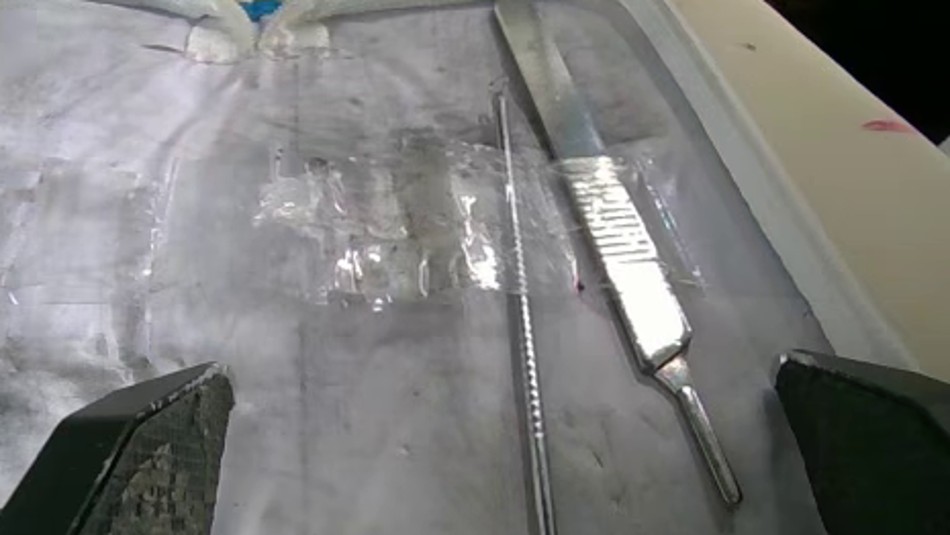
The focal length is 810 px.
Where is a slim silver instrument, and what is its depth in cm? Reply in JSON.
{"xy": [658, 329], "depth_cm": 10.8}
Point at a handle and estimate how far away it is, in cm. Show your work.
Location: (677, 376)
Edge pixels: (668, 361), (731, 508)
Apparent span = sqrt((731 - 668)**2 + (508 - 361)**2) = 160 px
Actual span ~ 2.1 cm
Distance = focal length * actual span / apparent span = 810 * 2.1 / 160 = 10.6 cm
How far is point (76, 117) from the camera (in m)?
0.133
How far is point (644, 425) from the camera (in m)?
0.098
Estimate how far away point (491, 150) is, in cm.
13.3
